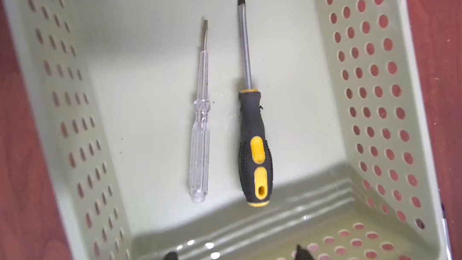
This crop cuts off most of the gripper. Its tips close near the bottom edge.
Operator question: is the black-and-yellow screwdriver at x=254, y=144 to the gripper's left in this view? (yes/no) No.
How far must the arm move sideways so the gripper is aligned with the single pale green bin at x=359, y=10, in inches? right 3.4
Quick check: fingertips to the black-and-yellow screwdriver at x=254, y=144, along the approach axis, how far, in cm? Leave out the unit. 11.6
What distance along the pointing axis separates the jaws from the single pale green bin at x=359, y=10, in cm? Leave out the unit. 15.0
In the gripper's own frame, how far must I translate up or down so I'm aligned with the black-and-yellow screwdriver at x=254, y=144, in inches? down 1.7
